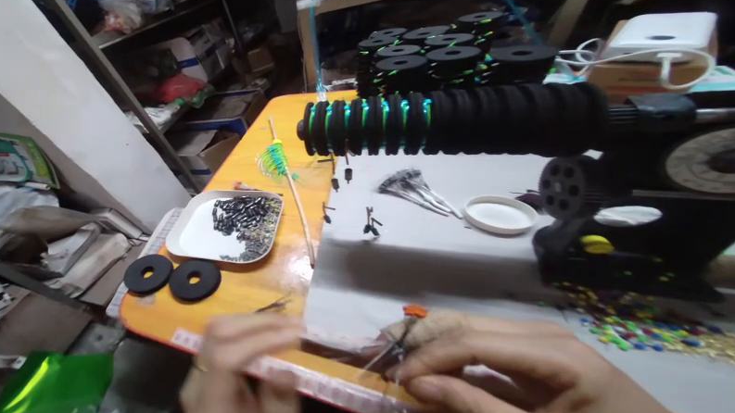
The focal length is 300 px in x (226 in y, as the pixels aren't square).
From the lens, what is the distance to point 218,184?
0.42m

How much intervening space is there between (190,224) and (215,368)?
265 millimetres

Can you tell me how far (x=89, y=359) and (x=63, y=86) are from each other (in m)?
1.00

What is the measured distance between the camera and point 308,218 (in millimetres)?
377

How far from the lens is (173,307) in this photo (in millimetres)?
281

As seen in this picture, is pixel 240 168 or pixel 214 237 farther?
pixel 240 168

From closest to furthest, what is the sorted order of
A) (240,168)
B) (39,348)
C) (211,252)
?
1. (211,252)
2. (240,168)
3. (39,348)

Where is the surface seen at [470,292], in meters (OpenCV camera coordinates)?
(0.073, 0.089, 0.316)

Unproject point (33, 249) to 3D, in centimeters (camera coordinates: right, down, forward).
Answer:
(-87.9, 19.4, 57.2)

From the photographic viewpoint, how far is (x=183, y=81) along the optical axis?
955 millimetres

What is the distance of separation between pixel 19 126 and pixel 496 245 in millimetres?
879

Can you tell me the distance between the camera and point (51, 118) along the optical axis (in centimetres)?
43.4

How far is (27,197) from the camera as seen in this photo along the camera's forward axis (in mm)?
520

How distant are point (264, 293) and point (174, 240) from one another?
0.15 meters

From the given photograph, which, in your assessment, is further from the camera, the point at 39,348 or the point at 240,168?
the point at 39,348

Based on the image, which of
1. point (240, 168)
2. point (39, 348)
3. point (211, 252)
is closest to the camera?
point (211, 252)

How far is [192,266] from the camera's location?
0.30 m

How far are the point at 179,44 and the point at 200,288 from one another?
1.31m

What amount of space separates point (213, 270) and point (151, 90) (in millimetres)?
1111

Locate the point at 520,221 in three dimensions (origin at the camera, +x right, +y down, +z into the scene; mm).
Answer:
(131, 14, 374)

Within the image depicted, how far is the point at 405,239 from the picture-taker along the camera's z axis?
1.143ft

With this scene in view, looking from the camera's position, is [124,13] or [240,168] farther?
[124,13]

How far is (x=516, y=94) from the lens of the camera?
38.3 cm
